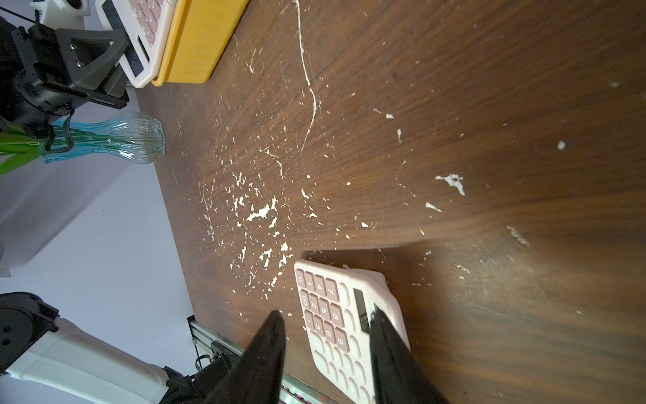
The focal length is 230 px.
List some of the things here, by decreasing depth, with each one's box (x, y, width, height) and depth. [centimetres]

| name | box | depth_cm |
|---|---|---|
| blue glass vase | [39, 112, 126, 52] | 48.9 |
| yellow box | [152, 0, 96, 86] | 23.6 |
| pink calculator | [294, 260, 115, 144] | 19.7 |

